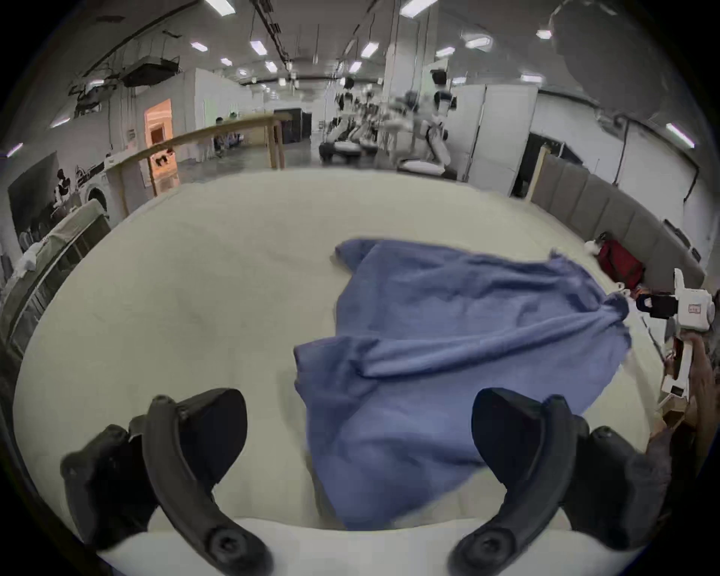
- Give me the range from the camera to point column 335, row 347. (in inches) Return JSON.
- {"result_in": 6.5}
- Report the point-to-point distance between point column 370, row 113 and point column 253, row 212. (in inches) Return JSON.
- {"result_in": 145.6}
- What depth would a depth sensor at the camera report for point column 521, row 258 in inches? Return JSON.
- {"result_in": 14.8}
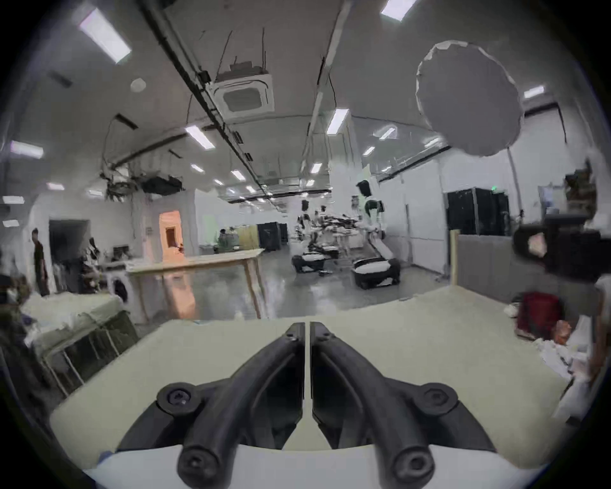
- Give me the range from the camera to point column 444, row 357. (in inches) Return JSON.
- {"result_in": 16.4}
- Report the point-to-point distance between point column 266, row 90 and point column 291, row 157. (in inches) Return JSON.
- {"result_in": 247.0}
- What depth would a depth sensor at the camera report for point column 438, row 356 in inches? Return JSON.
- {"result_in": 17.2}
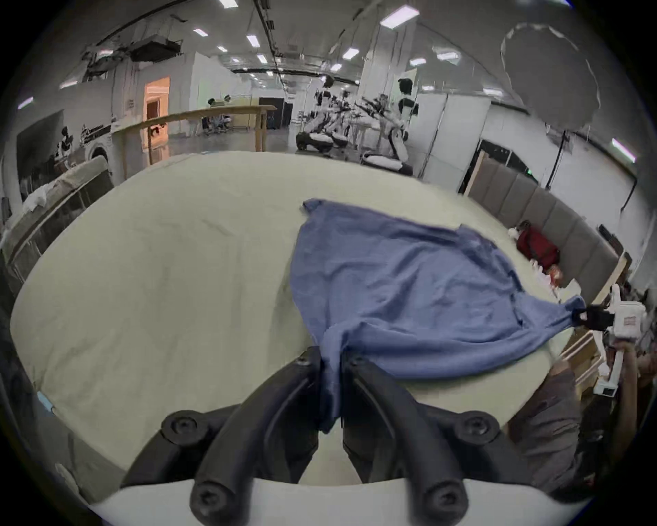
- Give me the range from the camera to point column 436, row 291. (in inches) Return JSON.
- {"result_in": 11.0}
- Report the point-to-point distance between point column 340, row 99 and point column 475, row 309. (in inches) Return JSON.
- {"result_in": 161.8}
- What depth would a depth sensor at the camera report for point column 475, row 309 in inches? Return JSON.
- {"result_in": 10.3}
